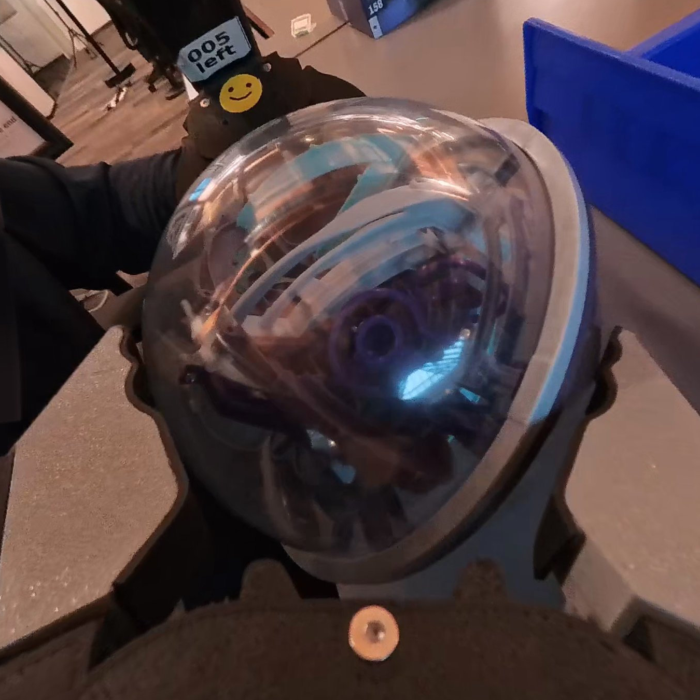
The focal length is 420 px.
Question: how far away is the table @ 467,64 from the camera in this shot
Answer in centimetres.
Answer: 40.0 cm.

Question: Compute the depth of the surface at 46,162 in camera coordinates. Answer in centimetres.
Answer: 38.3 cm.

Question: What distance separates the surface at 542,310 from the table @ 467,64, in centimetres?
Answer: 41.5 cm.

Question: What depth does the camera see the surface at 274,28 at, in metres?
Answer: 0.719 m.

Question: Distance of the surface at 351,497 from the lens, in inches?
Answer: 4.1 in.

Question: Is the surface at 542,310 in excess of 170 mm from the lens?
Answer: No.

